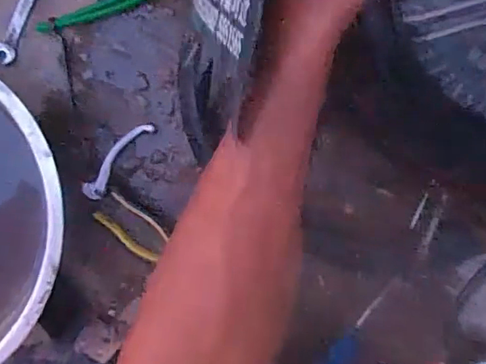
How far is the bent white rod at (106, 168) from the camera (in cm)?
59.6
